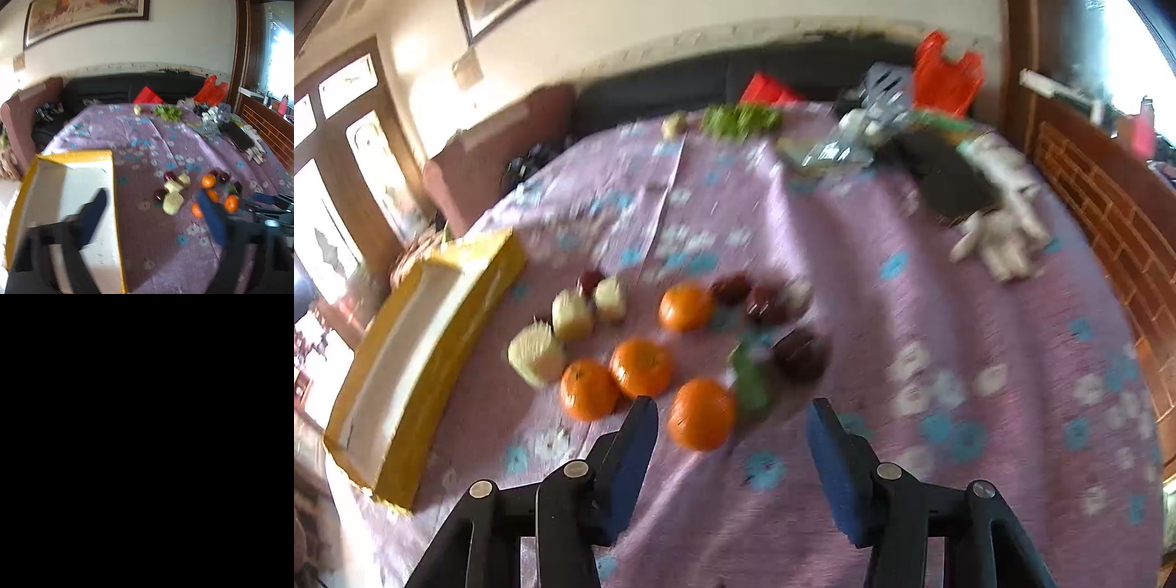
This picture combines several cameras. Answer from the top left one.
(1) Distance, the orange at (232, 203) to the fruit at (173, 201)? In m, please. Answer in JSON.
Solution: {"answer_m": 0.128}
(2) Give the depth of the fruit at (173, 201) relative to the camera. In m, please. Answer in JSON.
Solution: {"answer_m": 0.243}
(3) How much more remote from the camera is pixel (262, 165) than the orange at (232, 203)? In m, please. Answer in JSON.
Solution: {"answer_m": 0.127}
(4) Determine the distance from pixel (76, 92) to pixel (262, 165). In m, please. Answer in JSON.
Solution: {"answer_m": 1.764}
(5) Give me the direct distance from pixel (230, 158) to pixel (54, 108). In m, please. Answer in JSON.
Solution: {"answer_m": 1.655}
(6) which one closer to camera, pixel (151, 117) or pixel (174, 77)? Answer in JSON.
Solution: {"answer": "pixel (151, 117)"}
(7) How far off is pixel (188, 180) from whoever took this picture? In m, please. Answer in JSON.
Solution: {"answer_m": 0.297}
